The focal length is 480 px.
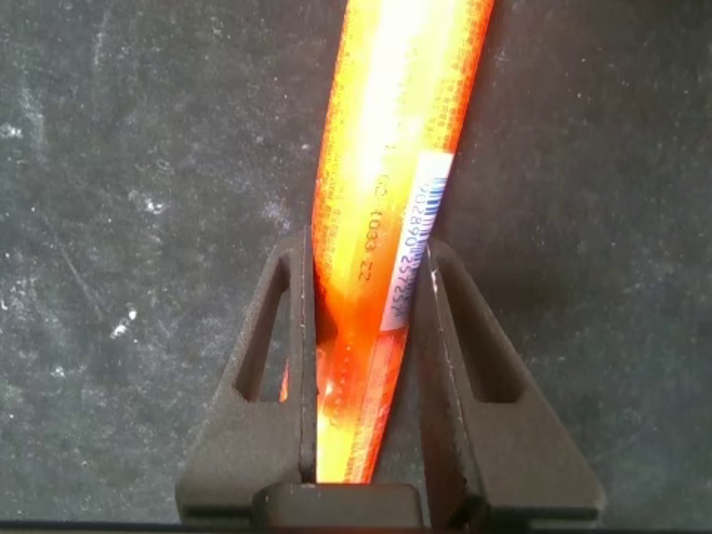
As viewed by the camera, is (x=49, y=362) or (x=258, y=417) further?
(x=49, y=362)

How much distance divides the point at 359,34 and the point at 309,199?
42 millimetres

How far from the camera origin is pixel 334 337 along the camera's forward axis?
0.113m

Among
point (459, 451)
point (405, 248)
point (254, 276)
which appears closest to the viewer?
point (459, 451)

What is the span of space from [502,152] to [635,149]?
3.4 cm

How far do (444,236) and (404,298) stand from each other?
2.6 cm

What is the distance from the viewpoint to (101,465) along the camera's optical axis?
0.144m

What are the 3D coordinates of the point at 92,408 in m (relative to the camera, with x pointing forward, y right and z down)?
(0.137, -0.078, 0.042)

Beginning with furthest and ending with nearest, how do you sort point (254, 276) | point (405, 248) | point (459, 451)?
1. point (254, 276)
2. point (405, 248)
3. point (459, 451)

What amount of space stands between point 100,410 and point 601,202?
0.151 m

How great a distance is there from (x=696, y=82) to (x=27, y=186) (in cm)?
16.5

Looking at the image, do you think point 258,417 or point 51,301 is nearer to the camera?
point 258,417

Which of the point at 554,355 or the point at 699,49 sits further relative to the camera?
the point at 554,355

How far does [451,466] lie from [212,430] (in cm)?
3.9

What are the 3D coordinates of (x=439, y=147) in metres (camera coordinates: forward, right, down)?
(0.099, 0.017, -0.024)

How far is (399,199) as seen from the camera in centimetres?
10.0

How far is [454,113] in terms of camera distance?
98mm

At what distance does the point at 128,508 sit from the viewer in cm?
15.0

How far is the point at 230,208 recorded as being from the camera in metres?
0.121

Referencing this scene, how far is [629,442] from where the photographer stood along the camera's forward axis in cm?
15.7

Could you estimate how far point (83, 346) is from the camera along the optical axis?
130mm

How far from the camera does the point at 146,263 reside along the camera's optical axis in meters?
0.124

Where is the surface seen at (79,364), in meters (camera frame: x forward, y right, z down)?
(0.132, -0.079, 0.028)
